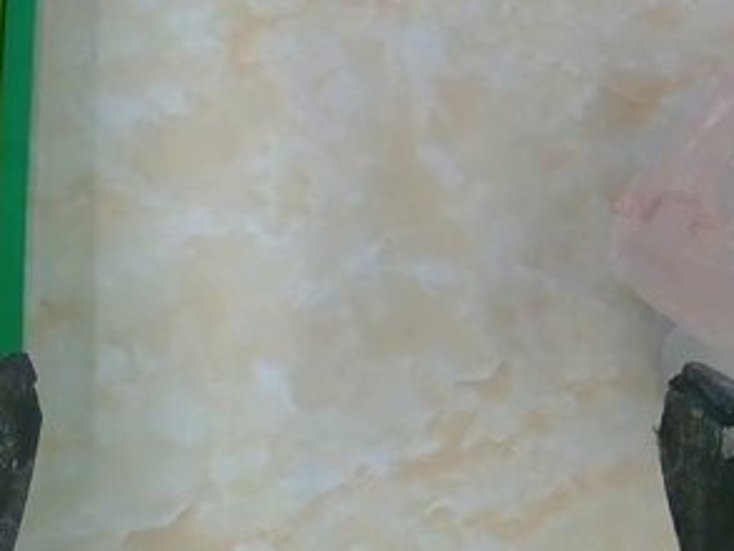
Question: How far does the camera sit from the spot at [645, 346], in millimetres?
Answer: About 490 millimetres.

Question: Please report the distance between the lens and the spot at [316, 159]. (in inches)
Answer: The camera is 19.5 inches from the spot at [316, 159].

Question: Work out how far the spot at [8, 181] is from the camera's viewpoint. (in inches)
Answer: It's 15.7 inches away.

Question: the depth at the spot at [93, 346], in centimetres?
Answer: Somewhere near 43.9 centimetres.

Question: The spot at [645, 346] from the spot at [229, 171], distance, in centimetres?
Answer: Around 20.2 centimetres.

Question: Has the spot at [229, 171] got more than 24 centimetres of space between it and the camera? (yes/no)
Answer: yes

